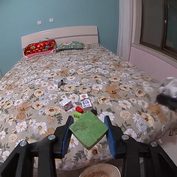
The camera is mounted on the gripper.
(1) Estimate the real-world distance between the green square sponge at pixel (x=88, y=130) and the white cup at pixel (x=58, y=82).
Solution: Approximately 25.6 in
(2) How far does pixel (x=153, y=137) lie from the point of view of this shot?
Solution: Approximately 16.3 in
(3) Is the green square sponge at pixel (x=88, y=130) further back in the scene than pixel (x=31, y=43)? Yes or no?
Solution: No
(4) Please report the distance between the lens and the flowered bed at pixel (x=32, y=87).
Solution: Approximately 28.6 in
(5) i need the depth for the white cup at pixel (x=58, y=82)
Solution: Approximately 27.3 in
